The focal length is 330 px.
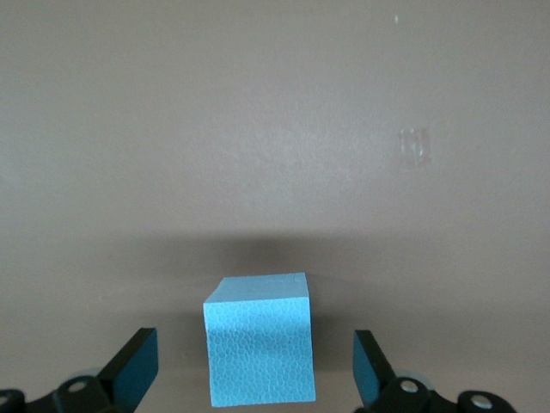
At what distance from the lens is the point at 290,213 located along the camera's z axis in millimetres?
241

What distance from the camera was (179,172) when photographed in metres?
0.242

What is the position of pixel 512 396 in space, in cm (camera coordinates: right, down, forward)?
(17.2, 13.6, 24.3)

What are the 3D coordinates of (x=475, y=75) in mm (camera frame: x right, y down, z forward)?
(140, -96, 234)

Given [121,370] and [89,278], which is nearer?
[121,370]

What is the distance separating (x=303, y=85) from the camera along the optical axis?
0.237 m

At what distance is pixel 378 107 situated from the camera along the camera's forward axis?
0.237m

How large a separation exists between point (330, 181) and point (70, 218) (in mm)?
193

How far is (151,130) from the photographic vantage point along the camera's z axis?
241 mm

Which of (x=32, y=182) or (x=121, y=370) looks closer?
(x=121, y=370)

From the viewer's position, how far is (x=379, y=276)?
0.242 m

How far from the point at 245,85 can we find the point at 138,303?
17.8 centimetres

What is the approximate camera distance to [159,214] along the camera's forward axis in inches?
9.61

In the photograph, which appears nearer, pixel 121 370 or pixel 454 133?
pixel 121 370

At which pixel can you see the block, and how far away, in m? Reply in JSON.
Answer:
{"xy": [259, 348], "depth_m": 0.189}

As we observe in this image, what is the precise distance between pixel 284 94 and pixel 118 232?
0.520ft

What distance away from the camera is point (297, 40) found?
9.29 inches

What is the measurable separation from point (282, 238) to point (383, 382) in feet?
0.458
